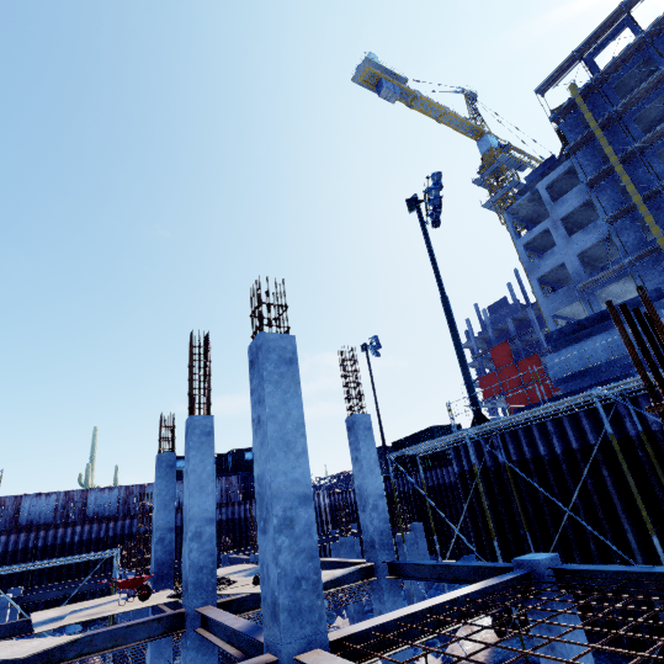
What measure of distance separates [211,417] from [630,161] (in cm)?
3840

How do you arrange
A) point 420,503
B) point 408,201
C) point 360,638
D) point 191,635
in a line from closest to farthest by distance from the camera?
point 360,638
point 191,635
point 408,201
point 420,503

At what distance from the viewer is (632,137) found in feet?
104

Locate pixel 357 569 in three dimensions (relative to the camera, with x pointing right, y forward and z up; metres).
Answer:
(0.68, 10.16, -6.16)

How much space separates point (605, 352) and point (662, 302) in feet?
7.60

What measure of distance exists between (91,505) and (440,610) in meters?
32.5

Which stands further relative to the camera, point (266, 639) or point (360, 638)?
point (360, 638)

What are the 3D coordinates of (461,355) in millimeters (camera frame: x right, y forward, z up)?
(5155, 15607, -941)

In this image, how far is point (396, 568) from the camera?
10556mm

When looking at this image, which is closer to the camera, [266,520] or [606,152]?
[266,520]

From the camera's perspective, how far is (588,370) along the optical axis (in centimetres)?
1401

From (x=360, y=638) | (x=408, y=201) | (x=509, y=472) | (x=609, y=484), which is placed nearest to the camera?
(x=360, y=638)

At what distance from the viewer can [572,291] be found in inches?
1370

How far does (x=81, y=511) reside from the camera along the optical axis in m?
29.6

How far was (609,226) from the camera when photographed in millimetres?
32715

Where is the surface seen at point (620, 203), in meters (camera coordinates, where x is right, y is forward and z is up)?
(23.70, 32.15, 10.50)

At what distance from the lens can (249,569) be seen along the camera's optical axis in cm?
1363

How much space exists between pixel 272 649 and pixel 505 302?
81.0 m

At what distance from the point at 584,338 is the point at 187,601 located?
15.0 m

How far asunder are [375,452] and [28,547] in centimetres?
2679

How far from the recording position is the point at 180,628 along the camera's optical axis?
8301 millimetres

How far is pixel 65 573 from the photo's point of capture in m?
25.9

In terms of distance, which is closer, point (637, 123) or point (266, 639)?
point (266, 639)
